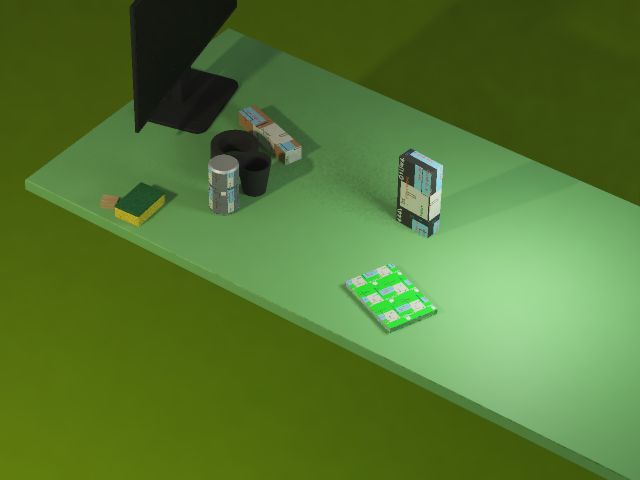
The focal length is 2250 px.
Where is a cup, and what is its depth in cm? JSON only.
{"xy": [254, 172], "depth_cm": 488.7}
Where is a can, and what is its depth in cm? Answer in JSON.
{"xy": [223, 184], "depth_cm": 483.4}
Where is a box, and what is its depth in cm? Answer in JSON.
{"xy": [270, 135], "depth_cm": 505.5}
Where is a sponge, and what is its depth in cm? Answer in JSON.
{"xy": [139, 204], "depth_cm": 486.6}
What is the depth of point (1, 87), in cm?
642.5
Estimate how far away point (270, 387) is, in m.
5.497
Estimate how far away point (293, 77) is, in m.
5.288
